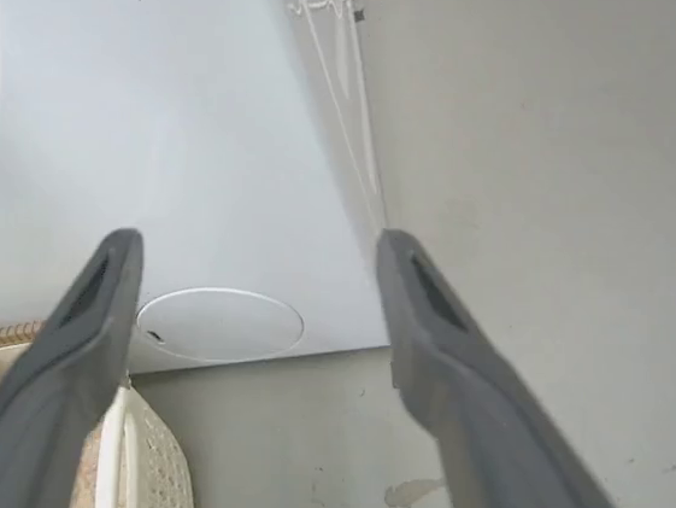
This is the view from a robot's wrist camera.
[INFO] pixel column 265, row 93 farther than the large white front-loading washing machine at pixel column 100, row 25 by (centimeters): 3
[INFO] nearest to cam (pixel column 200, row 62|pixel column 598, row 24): pixel column 200, row 62
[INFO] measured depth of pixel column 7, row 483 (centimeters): 6
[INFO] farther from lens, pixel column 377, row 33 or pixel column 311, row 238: pixel column 377, row 33
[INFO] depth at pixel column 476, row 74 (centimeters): 60
